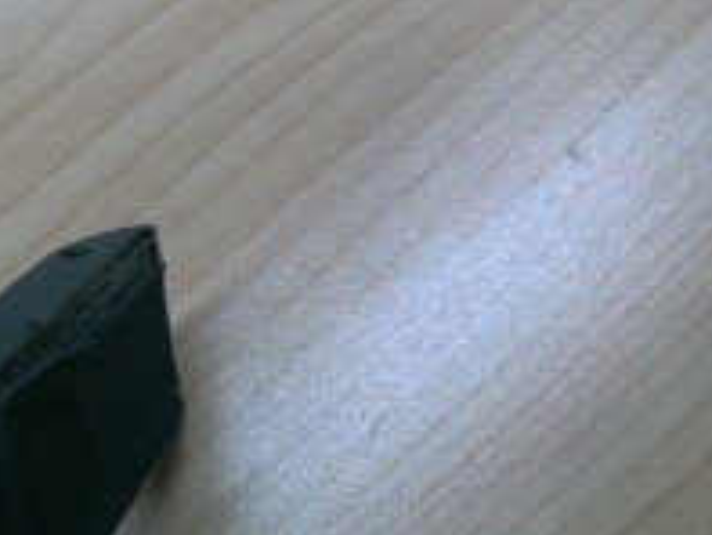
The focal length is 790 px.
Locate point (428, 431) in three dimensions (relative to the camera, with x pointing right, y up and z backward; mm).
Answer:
(9, -21, -99)

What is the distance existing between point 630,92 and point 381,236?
0.046 metres

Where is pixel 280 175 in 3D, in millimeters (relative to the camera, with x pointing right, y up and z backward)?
(-11, 14, -118)

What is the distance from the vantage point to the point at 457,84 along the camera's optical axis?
0.123 metres

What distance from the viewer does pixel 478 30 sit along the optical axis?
0.127m

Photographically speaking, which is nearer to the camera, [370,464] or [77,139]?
[370,464]

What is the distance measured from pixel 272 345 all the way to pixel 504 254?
34 mm

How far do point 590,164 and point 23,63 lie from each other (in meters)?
0.090

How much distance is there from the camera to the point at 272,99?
0.124m

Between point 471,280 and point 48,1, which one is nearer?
point 471,280

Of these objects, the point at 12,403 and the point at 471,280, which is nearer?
the point at 12,403

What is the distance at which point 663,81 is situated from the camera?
0.395 feet

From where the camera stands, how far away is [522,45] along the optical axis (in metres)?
0.125

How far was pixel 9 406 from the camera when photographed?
0.066 meters

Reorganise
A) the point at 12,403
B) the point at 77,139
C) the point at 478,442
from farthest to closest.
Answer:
the point at 77,139 → the point at 478,442 → the point at 12,403

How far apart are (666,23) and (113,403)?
4.04 inches

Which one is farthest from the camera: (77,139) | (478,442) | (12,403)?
(77,139)

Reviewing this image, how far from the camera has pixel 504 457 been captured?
9.7 cm

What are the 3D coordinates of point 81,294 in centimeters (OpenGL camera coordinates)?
(-2.6, -0.3, -7.9)

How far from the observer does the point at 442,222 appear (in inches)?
4.42

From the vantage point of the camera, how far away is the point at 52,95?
12.7 centimetres

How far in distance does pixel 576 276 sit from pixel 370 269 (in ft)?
0.094

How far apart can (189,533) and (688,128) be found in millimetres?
91
